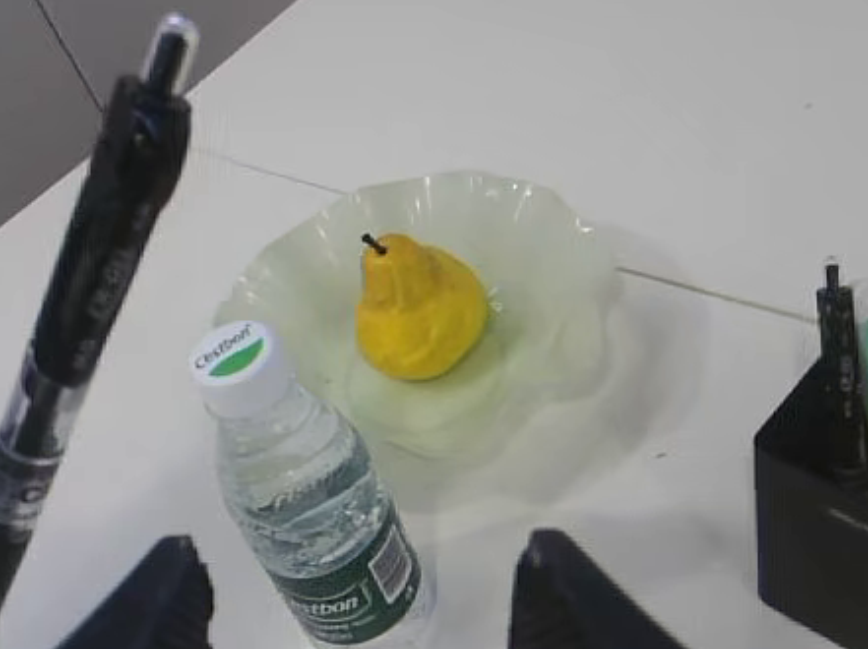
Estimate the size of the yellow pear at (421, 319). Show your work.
Real size ~ 7.1 cm
Edge pixels: (416, 380), (427, 247)
Apparent size = sqrt((427 - 416)**2 + (380 - 247)**2) = 133 px
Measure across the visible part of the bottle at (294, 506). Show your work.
Real size ~ 5.4 cm
Edge pixels: (246, 536), (370, 460)
Apparent size = sqrt((370 - 246)**2 + (536 - 460)**2) = 145 px
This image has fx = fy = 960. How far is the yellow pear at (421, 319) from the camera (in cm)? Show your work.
Depth = focal length * real size / apparent size = 960 * 7.1 / 133 = 51.2 cm
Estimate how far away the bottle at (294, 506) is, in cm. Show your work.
Depth = focal length * real size / apparent size = 960 * 5.4 / 145 = 35.8 cm
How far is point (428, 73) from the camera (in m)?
0.781
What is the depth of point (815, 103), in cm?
60.9
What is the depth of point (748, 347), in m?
0.490
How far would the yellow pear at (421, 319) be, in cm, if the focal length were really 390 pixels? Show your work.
Depth = focal length * real size / apparent size = 390 * 7.1 / 133 = 20.8 cm
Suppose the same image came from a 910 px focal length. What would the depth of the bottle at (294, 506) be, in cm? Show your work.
Depth = focal length * real size / apparent size = 910 * 5.4 / 145 = 33.9 cm
